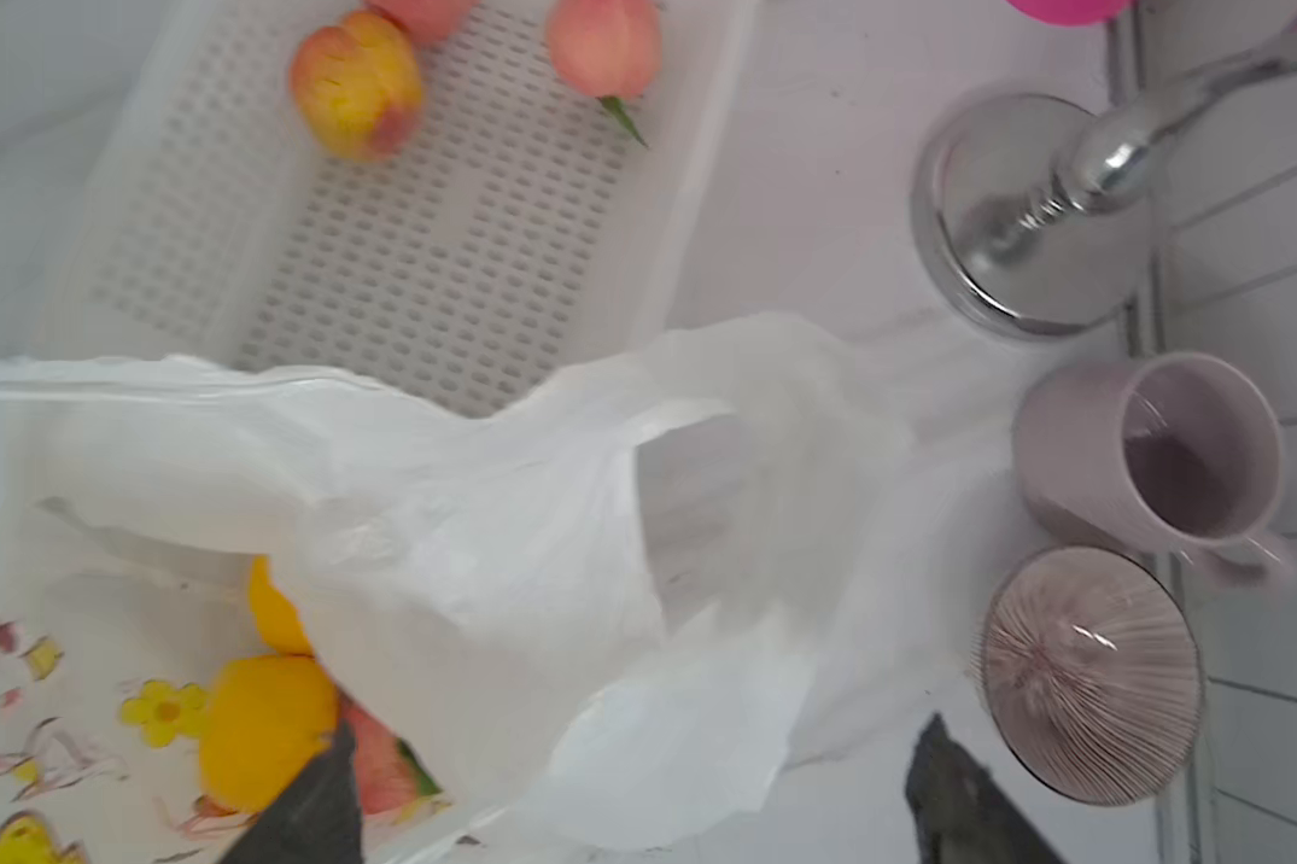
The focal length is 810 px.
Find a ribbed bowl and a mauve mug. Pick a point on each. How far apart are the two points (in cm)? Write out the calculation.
Ribbed bowl: at (1091, 673), depth ≈ 42.4 cm
Mauve mug: at (1161, 461), depth ≈ 43.6 cm
Offset across the image ≈ 11.1 cm
Depth offset = 43.6 - 42.4 = 1.2 cm
Distance = √(offset across the image² + depth offset²) = √(11.1² + 1.2²) = 11.2 cm
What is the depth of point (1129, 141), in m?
0.407
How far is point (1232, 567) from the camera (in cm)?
41.8
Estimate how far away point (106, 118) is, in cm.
48.6
